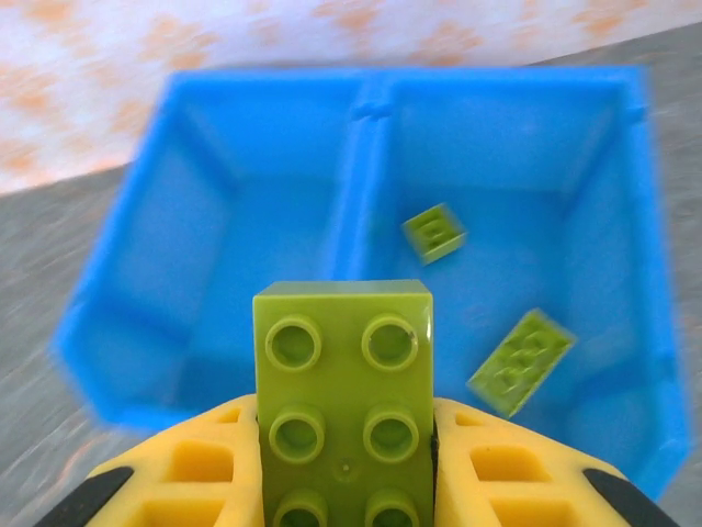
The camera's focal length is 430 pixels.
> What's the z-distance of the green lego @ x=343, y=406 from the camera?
I'd say 2.9 in.
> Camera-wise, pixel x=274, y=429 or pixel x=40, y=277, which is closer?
I'd say pixel x=274, y=429.
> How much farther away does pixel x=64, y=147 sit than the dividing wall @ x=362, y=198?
Estimated 7.0 in.
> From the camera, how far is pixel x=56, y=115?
Maybe 15.0 in.
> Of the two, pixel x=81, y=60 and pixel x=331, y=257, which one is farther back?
I'd go with pixel x=81, y=60.
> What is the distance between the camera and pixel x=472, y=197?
It's 13.7 in away.
